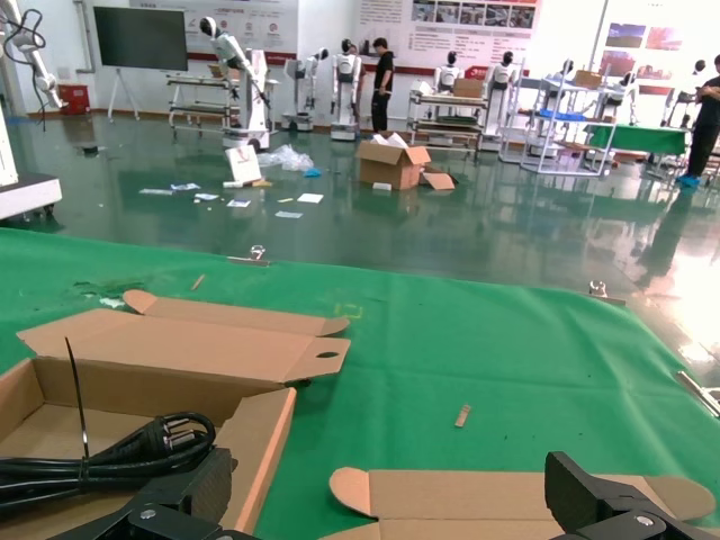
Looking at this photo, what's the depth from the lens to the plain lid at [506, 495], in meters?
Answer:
0.35 meters.
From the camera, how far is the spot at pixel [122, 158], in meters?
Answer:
4.30 meters.
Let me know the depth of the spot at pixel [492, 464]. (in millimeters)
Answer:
388 millimeters.
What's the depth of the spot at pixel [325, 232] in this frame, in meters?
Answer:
3.09 meters.
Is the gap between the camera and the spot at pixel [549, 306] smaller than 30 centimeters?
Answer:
No.
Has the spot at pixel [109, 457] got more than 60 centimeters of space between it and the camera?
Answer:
No.
